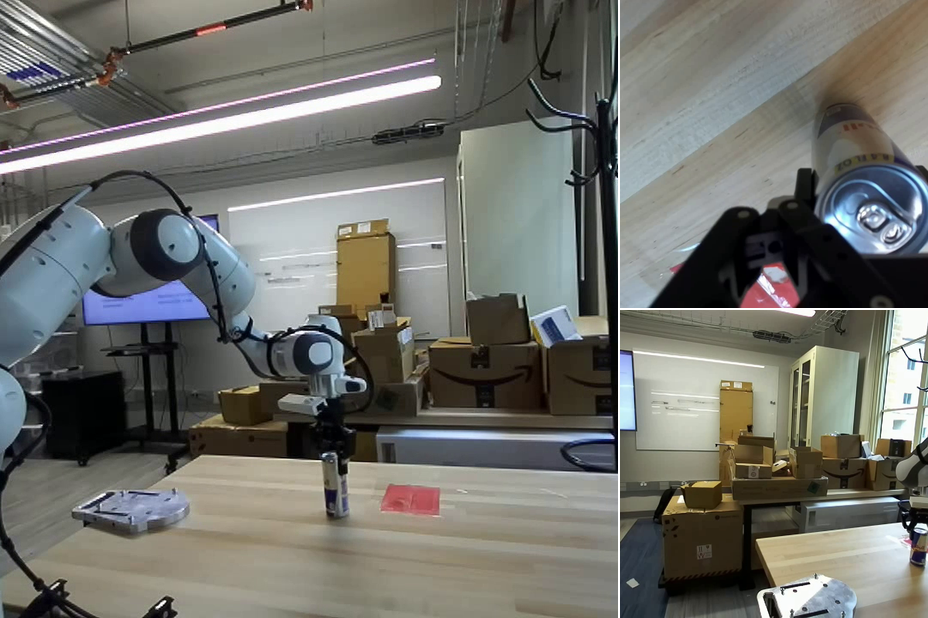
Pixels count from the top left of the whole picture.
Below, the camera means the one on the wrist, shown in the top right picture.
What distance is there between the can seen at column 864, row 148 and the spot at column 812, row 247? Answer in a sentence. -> Measured point to point, the can seen at column 864, row 148 and the spot at column 812, row 247 are 6.3 cm apart.
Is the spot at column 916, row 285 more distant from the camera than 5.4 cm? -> yes
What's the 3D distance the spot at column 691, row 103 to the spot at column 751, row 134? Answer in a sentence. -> The spot at column 751, row 134 lies at a distance from the spot at column 691, row 103 of about 5.0 cm.
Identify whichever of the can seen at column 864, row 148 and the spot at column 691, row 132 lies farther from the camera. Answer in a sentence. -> Checking the can seen at column 864, row 148 against the spot at column 691, row 132, the farther from the camera turns out to be the spot at column 691, row 132.
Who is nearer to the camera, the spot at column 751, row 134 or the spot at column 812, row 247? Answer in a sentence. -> From the camera's viewpoint, the closer of the spot at column 751, row 134 and the spot at column 812, row 247 is the spot at column 812, row 247.
